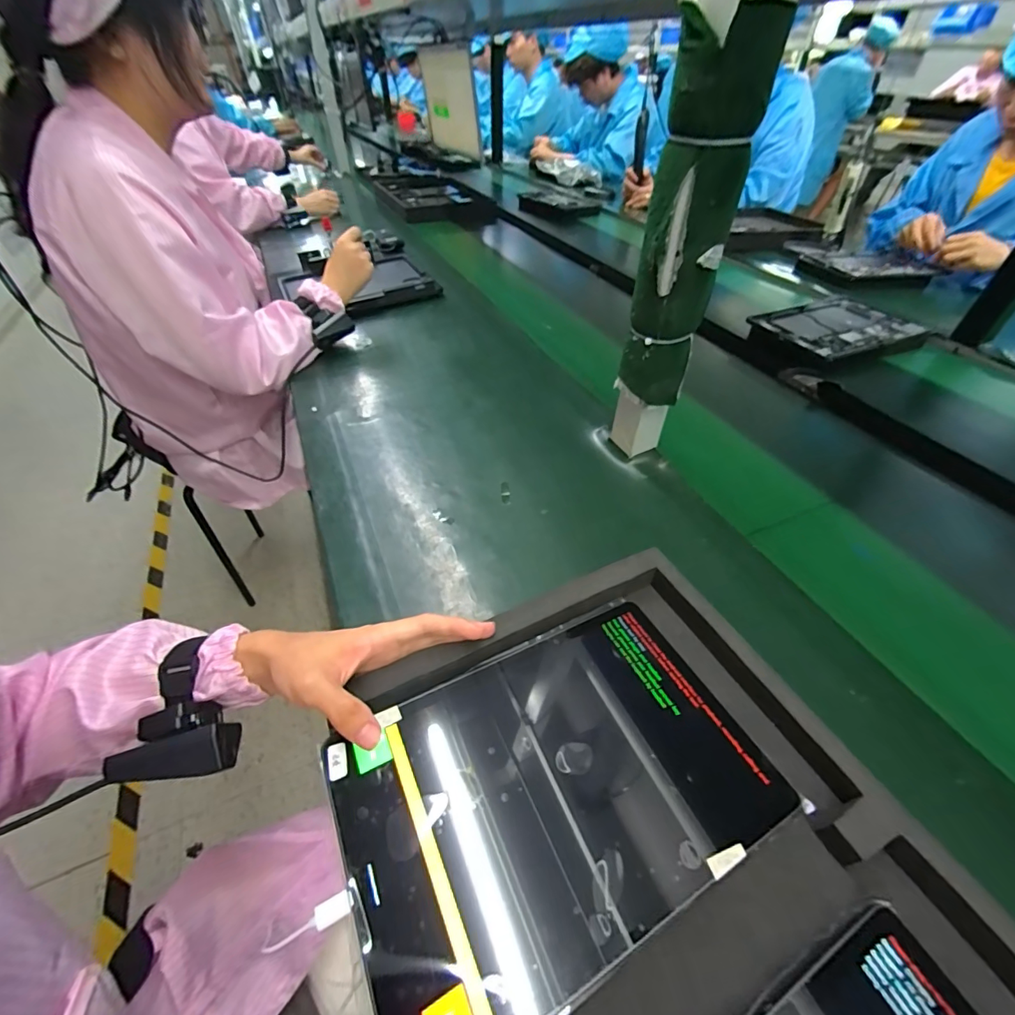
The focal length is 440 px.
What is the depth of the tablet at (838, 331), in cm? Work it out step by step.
Edge pixels: (747, 319), (928, 333)
Physical size ≈ 31.6 cm
Size in the image = √((928 − 747)² + (333 − 319)²) = 182 px
Distance = focal length × physical size / size in the image = 440 × 31.6 / 182 = 76.4 cm
